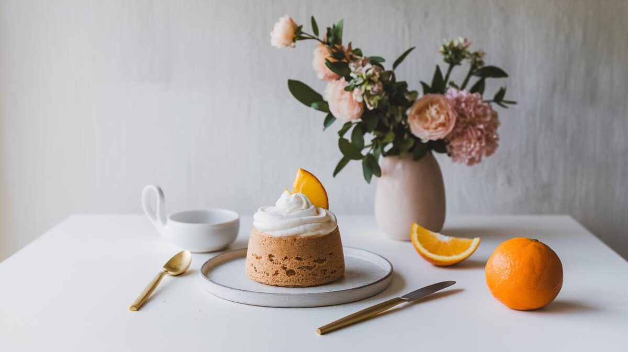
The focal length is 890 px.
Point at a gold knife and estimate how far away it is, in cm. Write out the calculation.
Pixel: (382, 307)
Opposite edges: (316, 331), (454, 281)
Size in pixels = sqrt((454 - 316)^2 + (331 - 281)^2) = 147 px
True size: about 14.9 cm
Depth = focal length * true size / size in pixels = 890 * 14.9 / 147 = 90.2 cm
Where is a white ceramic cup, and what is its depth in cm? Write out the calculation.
Pixel: (192, 225)
Opposite edges: (142, 207), (235, 238)
Size in pixels = sqrt((235 - 142)^2 + (238 - 207)^2) = 98 px
True size: about 12.3 cm
Depth = focal length * true size / size in pixels = 890 * 12.3 / 98 = 111.7 cm
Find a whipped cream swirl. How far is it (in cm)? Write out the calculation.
Pixel: (294, 217)
Opposite edges: (253, 216), (335, 219)
Size in pixels = sqrt((335 - 253)^2 + (219 - 216)^2) = 82 px
True size: about 9.0 cm
Depth = focal length * true size / size in pixels = 890 * 9.0 / 82 = 97.7 cm
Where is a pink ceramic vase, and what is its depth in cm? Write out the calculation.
Pixel: (409, 195)
Opposite edges: (399, 239), (428, 152)
Size in pixels = sqrt((428 - 399)^2 + (239 - 152)^2) = 92 px
True size: about 12.1 cm
Depth = focal length * true size / size in pixels = 890 * 12.1 / 92 = 117.1 cm
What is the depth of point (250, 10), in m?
1.39
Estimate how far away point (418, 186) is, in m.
1.18
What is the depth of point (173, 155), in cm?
142.9
